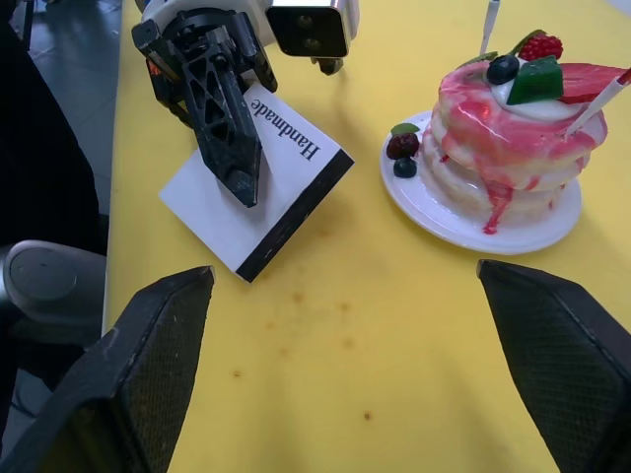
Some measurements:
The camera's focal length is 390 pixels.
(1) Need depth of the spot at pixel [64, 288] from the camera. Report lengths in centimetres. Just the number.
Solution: 35.0
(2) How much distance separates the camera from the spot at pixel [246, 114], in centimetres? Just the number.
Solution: 17.0
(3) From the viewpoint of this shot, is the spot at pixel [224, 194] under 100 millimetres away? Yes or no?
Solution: No
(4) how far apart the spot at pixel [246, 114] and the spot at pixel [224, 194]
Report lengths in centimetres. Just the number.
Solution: 4.2
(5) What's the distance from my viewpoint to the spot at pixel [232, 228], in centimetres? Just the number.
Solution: 18.7
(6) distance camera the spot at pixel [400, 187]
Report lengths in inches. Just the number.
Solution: 9.0
